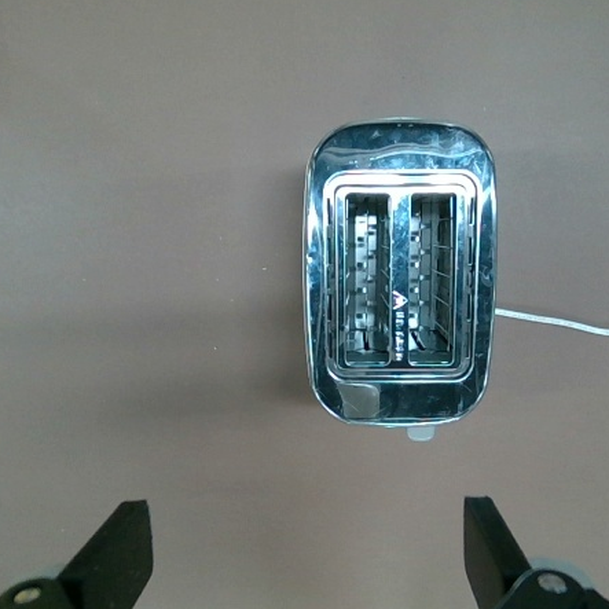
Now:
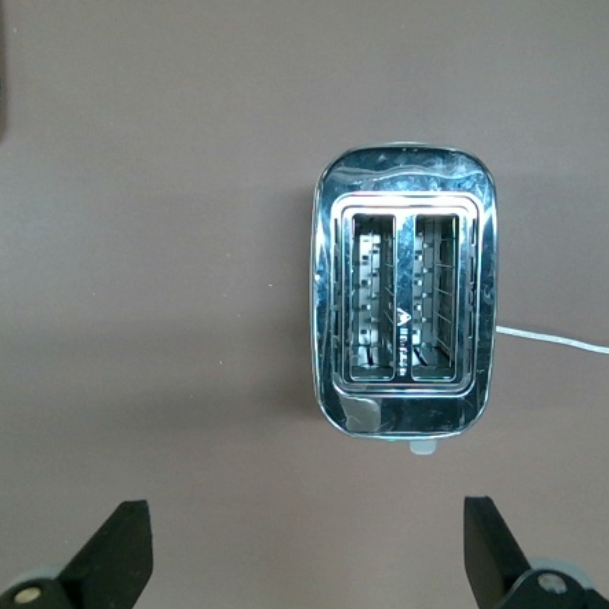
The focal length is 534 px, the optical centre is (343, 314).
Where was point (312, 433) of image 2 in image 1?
[309, 420]
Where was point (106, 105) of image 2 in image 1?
[91, 83]
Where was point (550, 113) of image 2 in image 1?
[552, 87]
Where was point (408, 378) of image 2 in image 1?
[405, 363]
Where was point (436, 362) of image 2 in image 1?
[434, 346]
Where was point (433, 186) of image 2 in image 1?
[429, 163]
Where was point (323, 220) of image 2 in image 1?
[315, 200]
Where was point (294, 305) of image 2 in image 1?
[289, 289]
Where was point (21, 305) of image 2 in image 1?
[9, 292]
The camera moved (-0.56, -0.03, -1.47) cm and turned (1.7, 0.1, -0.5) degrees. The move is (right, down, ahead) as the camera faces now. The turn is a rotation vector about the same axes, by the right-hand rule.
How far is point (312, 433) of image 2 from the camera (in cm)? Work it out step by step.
Match in image 1: (309, 420)
Lens distortion: small
With the camera's turn undone = (309, 420) rotated by (-1.7, -0.1, 0.5) degrees = (307, 436)
Shift in x = 307 - 312 = -5 px, too small to triangulate
Depth by eye ~ 64.3 cm
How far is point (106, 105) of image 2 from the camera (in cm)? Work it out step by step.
Match in image 1: (91, 83)
Lens distortion: small
With the camera's turn undone = (91, 83) rotated by (-1.7, -0.1, 0.5) degrees = (95, 99)
Shift in x = 95 - 106 = -11 px
Pixels from centre = 95 - 343 = -248 px
Depth = (focal length * move right - pixels from centre * move ahead) / shift = (534 * (-0.56) - (-248) * (-1.47)) / (-11) = (-299.04 - 364.56) / (-11) = -663.6 / (-11) = 60.3 cm
